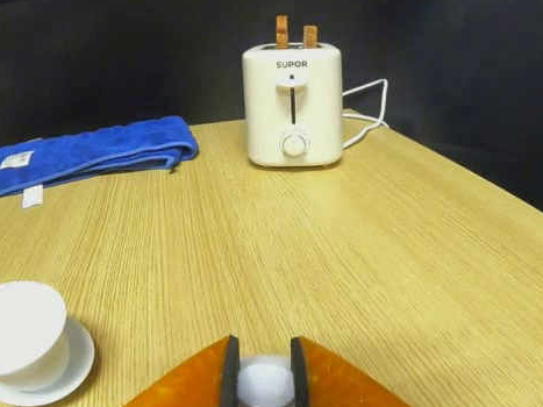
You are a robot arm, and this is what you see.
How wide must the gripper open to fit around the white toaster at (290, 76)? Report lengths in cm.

11.9 cm

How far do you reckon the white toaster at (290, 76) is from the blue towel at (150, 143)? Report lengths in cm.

22.9 cm

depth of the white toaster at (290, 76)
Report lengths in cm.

42.2 cm

